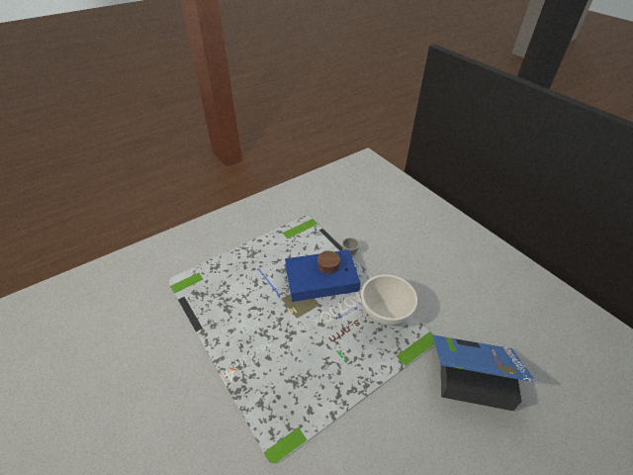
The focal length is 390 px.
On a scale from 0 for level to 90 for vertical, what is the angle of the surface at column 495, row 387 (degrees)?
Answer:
about 0°
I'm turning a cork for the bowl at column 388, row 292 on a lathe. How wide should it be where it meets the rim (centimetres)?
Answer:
about 7.8cm
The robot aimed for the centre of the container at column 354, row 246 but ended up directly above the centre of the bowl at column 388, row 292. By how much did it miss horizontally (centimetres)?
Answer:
about 14.4cm
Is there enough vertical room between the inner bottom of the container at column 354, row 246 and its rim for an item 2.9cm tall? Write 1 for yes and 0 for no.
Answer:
0
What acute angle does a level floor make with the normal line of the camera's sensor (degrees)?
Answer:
about 45°
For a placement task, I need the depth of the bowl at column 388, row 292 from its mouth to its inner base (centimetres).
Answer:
about 4.1cm
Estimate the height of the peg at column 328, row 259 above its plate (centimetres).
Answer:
about 1.6cm
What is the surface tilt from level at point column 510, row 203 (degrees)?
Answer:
about 90°
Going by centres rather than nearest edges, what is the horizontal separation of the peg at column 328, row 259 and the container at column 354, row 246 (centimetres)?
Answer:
about 7.0cm
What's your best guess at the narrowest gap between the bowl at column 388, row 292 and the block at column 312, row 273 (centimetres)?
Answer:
about 1.9cm
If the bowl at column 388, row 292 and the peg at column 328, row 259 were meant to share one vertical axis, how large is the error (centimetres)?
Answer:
about 12.0cm
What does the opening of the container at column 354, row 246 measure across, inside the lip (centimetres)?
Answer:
about 2.8cm
